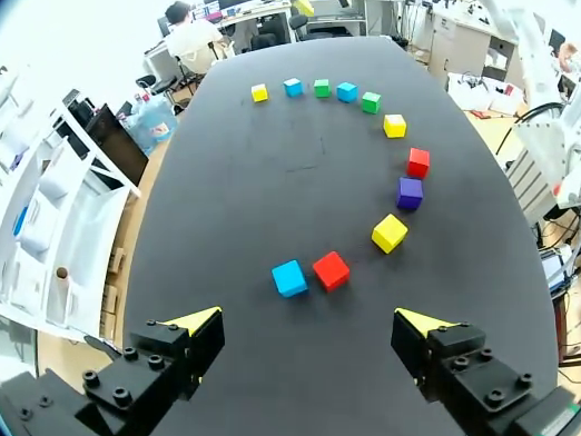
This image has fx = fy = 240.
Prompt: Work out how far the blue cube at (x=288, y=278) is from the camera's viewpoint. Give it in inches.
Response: about 9.9 inches

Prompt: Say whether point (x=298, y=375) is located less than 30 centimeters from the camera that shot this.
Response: yes

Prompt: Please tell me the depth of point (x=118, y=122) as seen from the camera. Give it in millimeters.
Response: about 1408 millimeters

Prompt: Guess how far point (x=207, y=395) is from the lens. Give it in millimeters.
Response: about 219 millimeters

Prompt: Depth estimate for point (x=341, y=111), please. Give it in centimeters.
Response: about 42.5 centimeters

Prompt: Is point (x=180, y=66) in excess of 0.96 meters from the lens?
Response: yes

